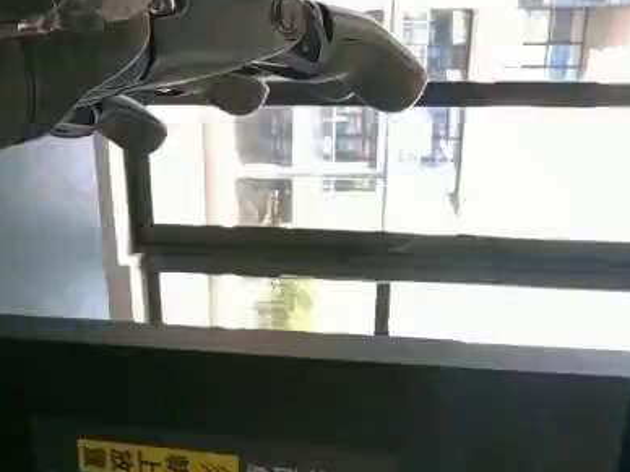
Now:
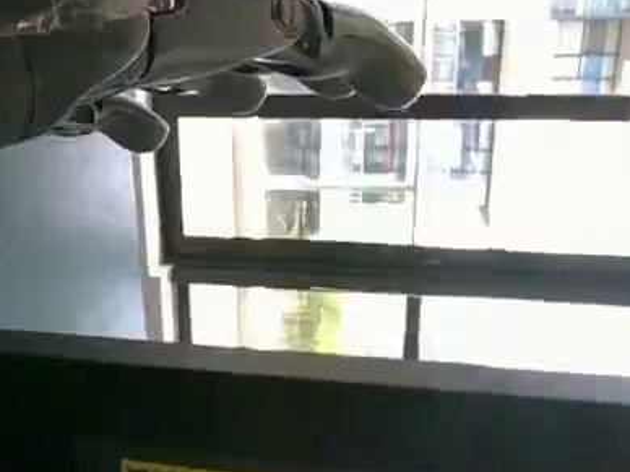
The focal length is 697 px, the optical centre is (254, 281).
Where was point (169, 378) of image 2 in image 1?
[124, 357]
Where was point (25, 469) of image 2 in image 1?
out of view
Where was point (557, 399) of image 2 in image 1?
[504, 371]
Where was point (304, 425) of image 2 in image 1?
[259, 402]
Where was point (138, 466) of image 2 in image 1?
[94, 445]
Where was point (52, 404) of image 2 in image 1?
[8, 385]
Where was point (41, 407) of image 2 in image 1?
out of view
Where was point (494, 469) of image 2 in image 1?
[444, 441]
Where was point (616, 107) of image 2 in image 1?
[582, 94]
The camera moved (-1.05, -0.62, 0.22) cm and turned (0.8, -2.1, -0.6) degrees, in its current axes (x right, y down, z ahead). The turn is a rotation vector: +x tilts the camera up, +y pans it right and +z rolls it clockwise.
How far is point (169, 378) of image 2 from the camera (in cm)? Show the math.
In image 1: (124, 357)
Lens distortion: small
Without the rotation = (124, 357) rotated by (-0.8, 2.1, 0.6) degrees = (149, 365)
Shift in x = 149 - 169 = -20 px
Pixels from centre = 149 - 254 = -105 px
Depth = (focal length * move right - pixels from centre * move ahead) / shift = (697 * (-1.05) - (-105) * 0.22) / (-20) = (-731.85 - (-23.1)) / (-20) = -708.75 / (-20) = 35.4 cm
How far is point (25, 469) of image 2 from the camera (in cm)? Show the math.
In image 1: out of view, so can't triangulate
Estimated depth ≈ 39.1 cm
